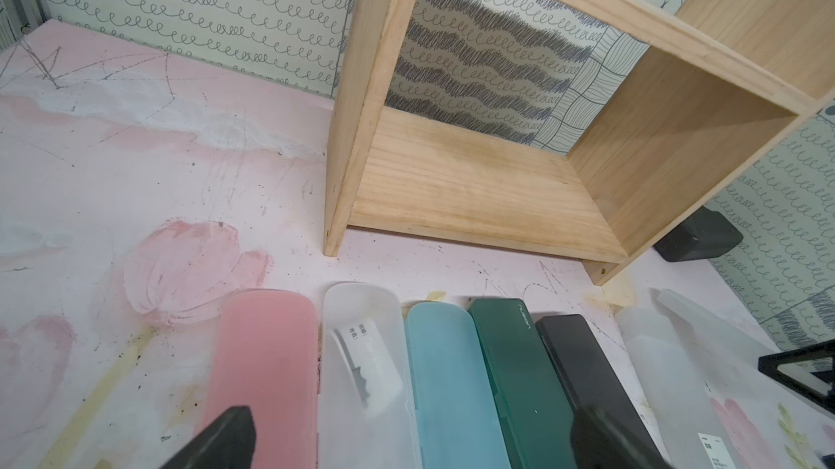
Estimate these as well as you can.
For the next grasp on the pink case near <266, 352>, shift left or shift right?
left
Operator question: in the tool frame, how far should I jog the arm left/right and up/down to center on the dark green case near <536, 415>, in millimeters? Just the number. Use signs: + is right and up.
+110, -186
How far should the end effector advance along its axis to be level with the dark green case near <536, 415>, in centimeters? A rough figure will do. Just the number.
14
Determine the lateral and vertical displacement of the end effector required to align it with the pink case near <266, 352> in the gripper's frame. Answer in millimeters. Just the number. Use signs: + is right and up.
-114, -110
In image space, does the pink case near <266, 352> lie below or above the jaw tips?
above
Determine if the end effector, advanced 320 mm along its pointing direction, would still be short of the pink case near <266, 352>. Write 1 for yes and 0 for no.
0
